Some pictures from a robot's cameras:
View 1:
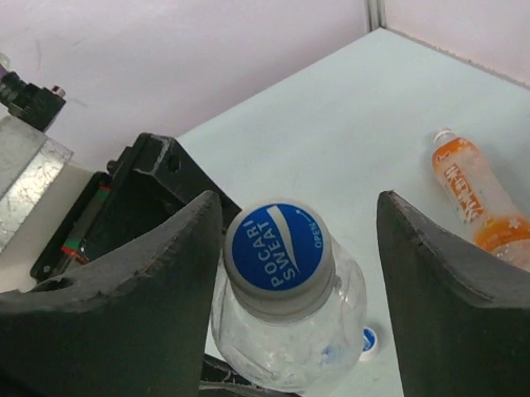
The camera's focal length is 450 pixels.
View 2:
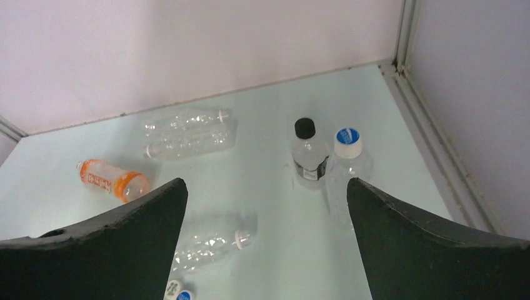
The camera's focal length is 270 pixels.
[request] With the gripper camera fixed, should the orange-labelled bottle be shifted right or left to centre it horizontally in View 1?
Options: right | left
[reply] left
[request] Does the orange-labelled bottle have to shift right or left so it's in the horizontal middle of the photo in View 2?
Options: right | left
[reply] right
